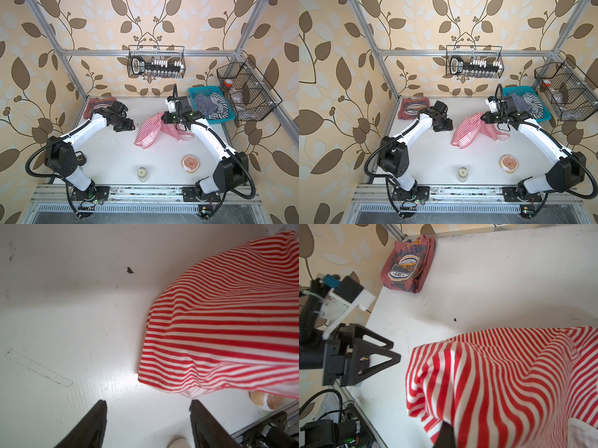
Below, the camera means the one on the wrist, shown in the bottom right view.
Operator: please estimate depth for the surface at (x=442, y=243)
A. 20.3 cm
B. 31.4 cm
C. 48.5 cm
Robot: C. 48.5 cm
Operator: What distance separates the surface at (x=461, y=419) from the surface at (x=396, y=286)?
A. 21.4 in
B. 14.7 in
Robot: A. 21.4 in
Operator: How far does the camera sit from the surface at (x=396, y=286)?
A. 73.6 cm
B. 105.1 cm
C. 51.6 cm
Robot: C. 51.6 cm
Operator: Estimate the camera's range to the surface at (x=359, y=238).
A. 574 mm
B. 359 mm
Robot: A. 574 mm
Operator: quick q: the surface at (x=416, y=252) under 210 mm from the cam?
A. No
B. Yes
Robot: A. No
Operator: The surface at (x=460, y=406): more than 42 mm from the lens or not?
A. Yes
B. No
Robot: A. Yes
